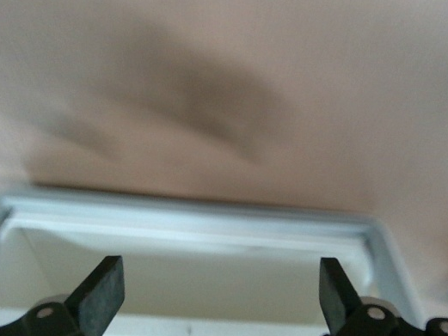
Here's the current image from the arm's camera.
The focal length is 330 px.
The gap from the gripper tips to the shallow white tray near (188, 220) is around 7.9 centimetres.
